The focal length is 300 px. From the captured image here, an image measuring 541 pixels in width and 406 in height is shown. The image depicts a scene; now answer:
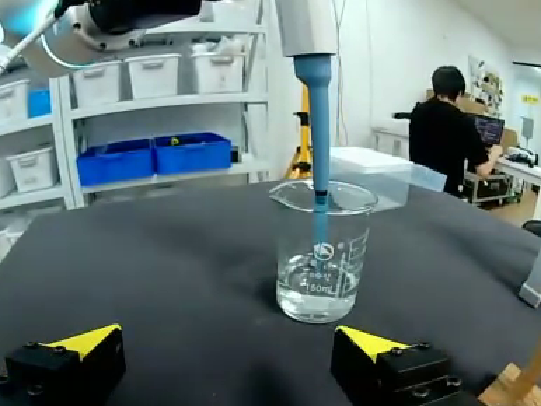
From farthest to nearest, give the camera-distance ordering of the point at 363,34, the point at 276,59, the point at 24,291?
the point at 363,34, the point at 276,59, the point at 24,291

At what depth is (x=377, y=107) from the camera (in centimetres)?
260.6

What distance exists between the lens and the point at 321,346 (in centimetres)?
16.4

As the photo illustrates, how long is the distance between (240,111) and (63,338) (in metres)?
2.14

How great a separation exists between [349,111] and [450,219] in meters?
2.33

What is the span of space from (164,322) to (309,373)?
0.10m

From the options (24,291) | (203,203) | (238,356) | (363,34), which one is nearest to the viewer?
(238,356)

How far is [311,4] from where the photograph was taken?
13.3cm

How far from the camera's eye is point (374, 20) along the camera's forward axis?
234.4 centimetres

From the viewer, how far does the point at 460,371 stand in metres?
0.13

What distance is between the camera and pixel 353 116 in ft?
8.28

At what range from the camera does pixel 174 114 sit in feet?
6.46

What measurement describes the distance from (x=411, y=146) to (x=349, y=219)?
1.60 m

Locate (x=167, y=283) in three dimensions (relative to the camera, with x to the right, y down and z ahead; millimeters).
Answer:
(-83, 65, 223)

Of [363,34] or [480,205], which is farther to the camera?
[480,205]

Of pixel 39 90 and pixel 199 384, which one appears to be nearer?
pixel 199 384

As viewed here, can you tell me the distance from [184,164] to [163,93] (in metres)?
0.41

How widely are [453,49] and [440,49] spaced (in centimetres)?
32.9

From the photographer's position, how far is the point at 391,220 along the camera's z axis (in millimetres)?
355

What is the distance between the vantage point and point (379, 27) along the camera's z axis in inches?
93.74

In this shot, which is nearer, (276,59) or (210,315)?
(210,315)

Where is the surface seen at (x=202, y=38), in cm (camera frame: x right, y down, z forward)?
(-39.3, -105.4, 163.5)

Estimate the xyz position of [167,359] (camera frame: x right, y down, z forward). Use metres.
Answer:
(-0.058, 0.091, 0.147)
